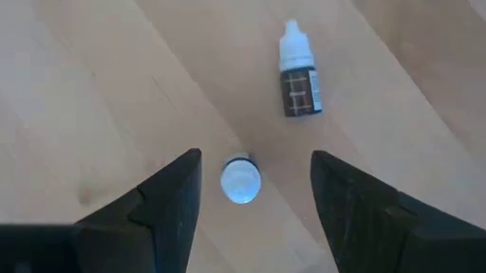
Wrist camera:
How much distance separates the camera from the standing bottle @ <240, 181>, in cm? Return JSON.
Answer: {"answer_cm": 13.2}
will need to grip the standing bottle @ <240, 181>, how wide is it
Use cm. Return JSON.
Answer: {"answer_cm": 1.8}
